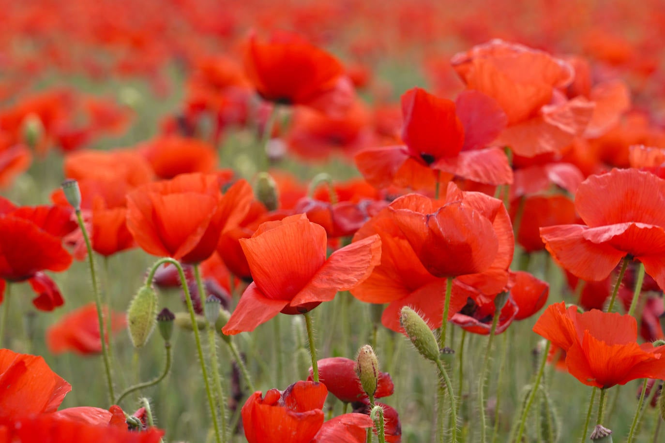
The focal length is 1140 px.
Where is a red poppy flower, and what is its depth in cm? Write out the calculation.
Position in the image: (296, 271)
Edge pixels: (222, 329), (378, 236)
Span in pixels = √((378 − 222)² + (329 − 236)²) = 182 px
Physical span ≈ 6.0 cm
Depth = focal length × physical span / span in pixels = 1140 × 6.0 / 182 = 37.6 cm
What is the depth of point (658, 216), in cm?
40.1
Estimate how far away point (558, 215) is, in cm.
51.5
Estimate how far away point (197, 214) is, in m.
0.441
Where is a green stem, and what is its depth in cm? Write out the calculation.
Position in the image: (98, 307)
Edge pixels: (80, 209), (114, 403)
Span in pixels = √((114 − 80)² + (403 − 209)²) = 197 px
Physical span ≈ 8.0 cm
Depth = focal length × physical span / span in pixels = 1140 × 8.0 / 197 = 46.3 cm
